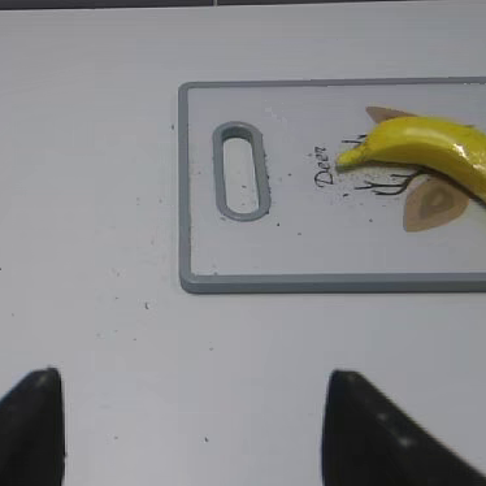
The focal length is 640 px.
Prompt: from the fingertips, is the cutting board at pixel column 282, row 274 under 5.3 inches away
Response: No.

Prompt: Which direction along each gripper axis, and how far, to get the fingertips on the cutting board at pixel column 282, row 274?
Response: Right: 2.5 inches, then down: 3.7 inches, then forward: 11.5 inches.

